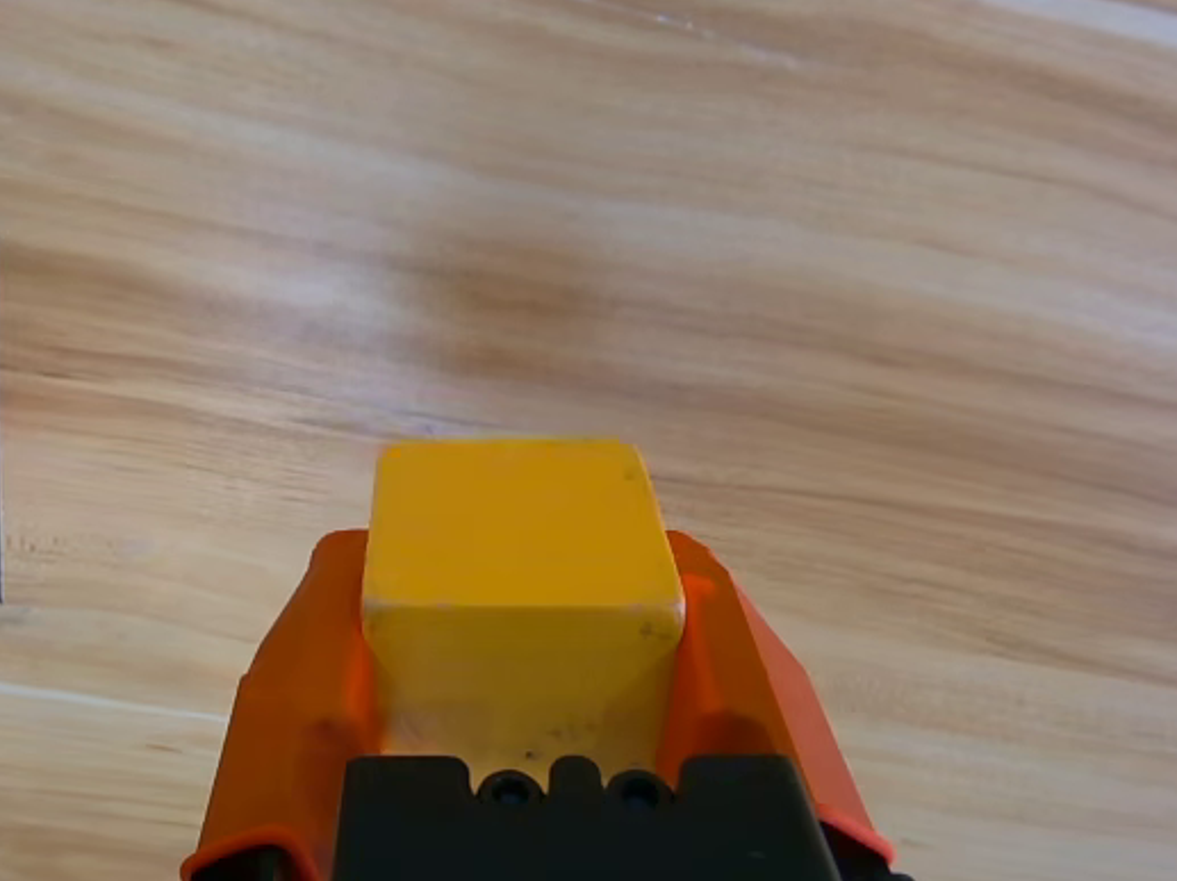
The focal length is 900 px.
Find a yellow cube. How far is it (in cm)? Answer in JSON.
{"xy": [517, 579], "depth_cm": 12.1}
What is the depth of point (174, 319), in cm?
20.9
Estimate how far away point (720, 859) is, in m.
0.07
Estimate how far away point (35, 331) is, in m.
0.21
